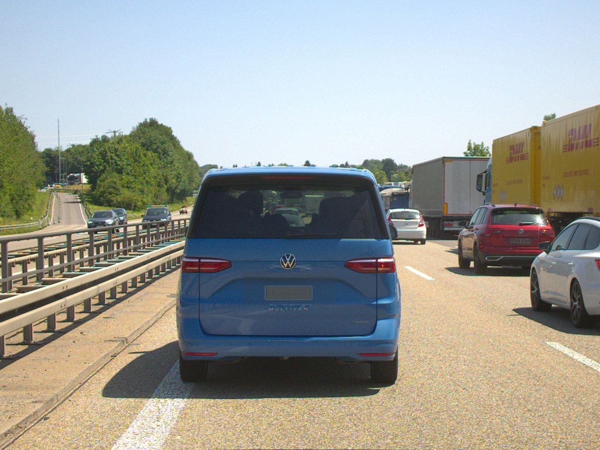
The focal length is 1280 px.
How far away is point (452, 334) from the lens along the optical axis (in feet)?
50.7

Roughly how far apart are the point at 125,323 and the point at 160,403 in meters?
6.07

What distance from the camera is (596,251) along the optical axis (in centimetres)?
1649

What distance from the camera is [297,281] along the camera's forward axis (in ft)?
33.8

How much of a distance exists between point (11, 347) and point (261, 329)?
3.06 meters

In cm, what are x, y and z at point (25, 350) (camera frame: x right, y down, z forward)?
(-275, 125, 1288)

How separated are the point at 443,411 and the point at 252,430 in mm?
1575

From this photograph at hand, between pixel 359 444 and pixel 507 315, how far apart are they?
10.3 meters

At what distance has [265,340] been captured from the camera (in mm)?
10303

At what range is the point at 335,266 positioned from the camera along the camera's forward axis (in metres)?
10.3

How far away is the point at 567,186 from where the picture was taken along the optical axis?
35.3 meters

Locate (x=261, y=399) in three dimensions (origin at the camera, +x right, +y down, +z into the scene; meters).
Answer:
(-0.31, 1.39, 10.34)

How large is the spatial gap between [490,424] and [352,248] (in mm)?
1924

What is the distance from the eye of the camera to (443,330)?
15987mm

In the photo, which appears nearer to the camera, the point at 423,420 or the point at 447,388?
the point at 423,420

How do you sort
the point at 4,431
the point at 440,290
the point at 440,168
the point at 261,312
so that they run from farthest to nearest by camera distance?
the point at 440,168
the point at 440,290
the point at 261,312
the point at 4,431

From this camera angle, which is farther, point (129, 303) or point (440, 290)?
point (440, 290)

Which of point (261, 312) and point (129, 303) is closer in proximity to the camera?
point (261, 312)

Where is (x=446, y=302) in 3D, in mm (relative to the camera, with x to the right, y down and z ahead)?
(2316, 1224, 20334)

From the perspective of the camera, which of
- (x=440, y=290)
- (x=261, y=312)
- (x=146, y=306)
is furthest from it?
(x=440, y=290)

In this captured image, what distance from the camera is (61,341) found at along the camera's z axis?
45.7 ft

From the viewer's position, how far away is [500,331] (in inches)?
623

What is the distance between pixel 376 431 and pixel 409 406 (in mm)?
1272
